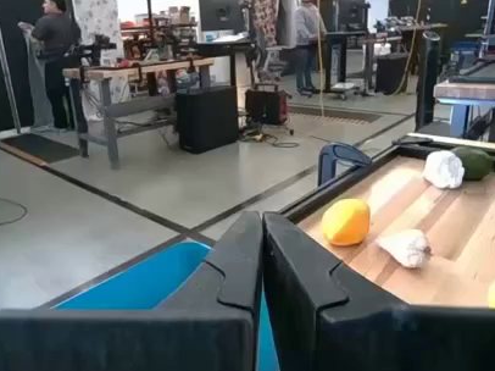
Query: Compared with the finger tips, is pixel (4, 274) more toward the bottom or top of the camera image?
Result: Pixel (4, 274) is nearer the bottom of the camera image than the finger tips.
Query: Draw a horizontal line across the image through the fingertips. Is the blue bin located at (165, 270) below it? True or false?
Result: True.
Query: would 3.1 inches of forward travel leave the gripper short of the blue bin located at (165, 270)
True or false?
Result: true
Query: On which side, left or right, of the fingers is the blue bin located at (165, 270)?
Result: For alignment with the blue bin located at (165, 270), the direction of travel is left.
